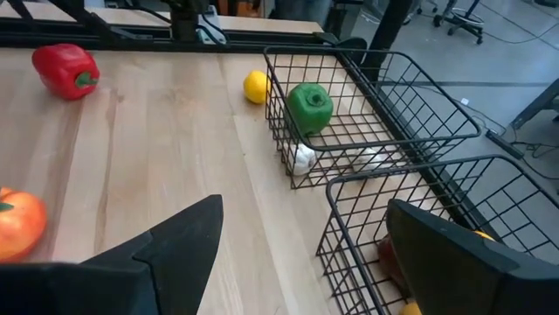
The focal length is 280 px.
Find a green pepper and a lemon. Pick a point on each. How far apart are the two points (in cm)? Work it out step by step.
Green pepper: pixel (309, 101), depth ≈ 45.4 cm
Lemon: pixel (257, 84), depth ≈ 51.0 cm
Difference across the image ≈ 9.8 cm
Depth difference = 51.0 − 45.4 = 5.6 cm
Straight-line distance = √(difference across the image² + depth difference²) = √(9.8² + 5.6²) = 11.3 cm
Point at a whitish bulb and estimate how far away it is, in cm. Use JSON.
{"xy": [301, 158], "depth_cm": 41.5}
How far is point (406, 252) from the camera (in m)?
0.092
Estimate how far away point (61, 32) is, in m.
0.539
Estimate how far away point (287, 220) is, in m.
0.386
